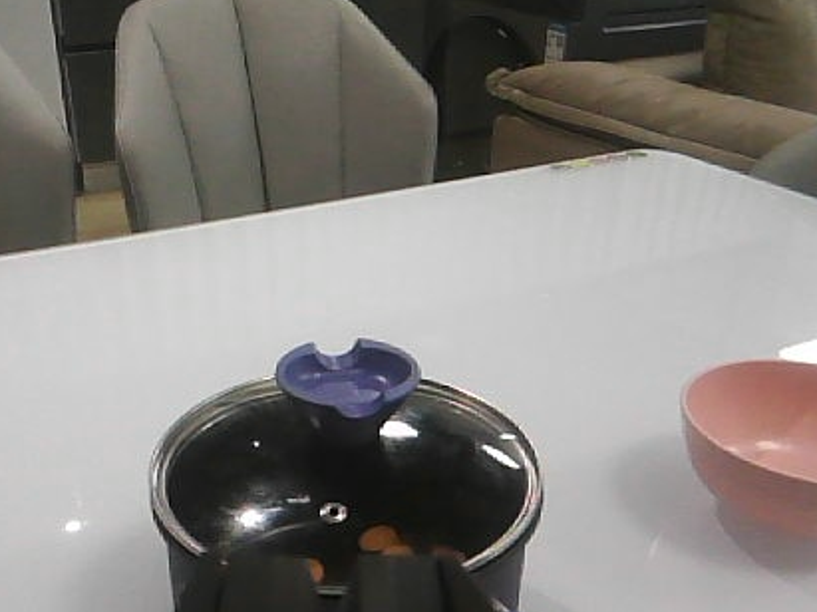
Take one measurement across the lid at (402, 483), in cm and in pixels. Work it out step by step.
True span ≈ 16.7 cm
Opposite edges: (152, 483), (539, 483)
Span in the image = 539 - 152 = 387 px
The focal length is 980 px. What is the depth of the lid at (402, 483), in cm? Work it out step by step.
Distance = focal length × true span / span in the image = 980 × 16.7 / 387 = 42.3 cm
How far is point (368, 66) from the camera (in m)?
1.35
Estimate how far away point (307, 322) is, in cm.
77.2
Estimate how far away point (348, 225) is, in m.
0.96
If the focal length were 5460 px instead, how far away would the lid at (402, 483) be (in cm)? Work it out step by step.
Distance = focal length × true span / span in the image = 5460 × 16.7 / 387 = 235.6 cm
